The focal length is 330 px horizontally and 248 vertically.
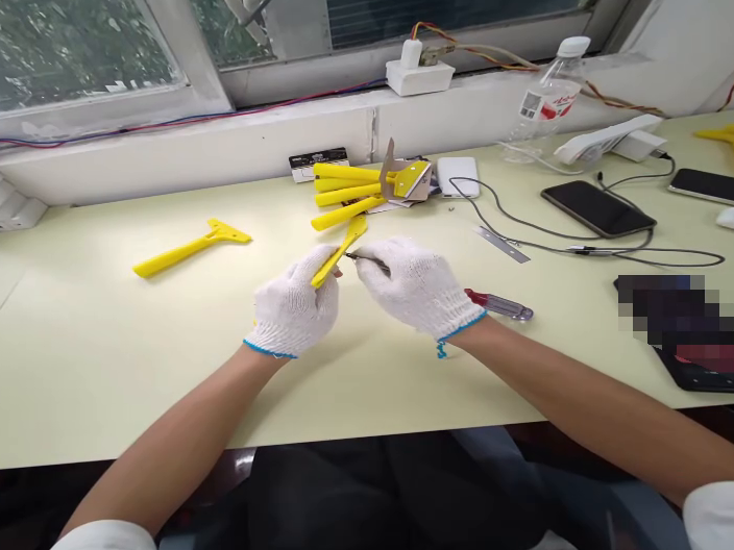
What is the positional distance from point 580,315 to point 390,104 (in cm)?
50.9

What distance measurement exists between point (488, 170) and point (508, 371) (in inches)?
18.79

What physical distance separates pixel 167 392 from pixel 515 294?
0.536 meters

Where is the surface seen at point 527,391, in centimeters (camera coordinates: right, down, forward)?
(13.9, 13.7, 33.2)

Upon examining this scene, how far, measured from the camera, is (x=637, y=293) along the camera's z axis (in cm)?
45.4

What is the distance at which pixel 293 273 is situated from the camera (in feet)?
1.061

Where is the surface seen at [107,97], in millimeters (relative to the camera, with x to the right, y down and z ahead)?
(-456, -414, 498)

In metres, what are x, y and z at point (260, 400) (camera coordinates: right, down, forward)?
(-0.121, 0.184, 0.364)

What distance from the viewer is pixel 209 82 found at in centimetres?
50.7

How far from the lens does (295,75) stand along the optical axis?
22.26 inches

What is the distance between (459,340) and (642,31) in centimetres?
72.8

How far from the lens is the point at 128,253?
0.538 m

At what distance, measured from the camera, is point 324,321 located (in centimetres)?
33.6

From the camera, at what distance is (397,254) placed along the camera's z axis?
1.058 feet

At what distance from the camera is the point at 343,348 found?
40.0 cm

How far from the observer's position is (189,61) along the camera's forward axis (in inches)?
18.66

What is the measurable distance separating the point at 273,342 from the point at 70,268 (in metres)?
0.470
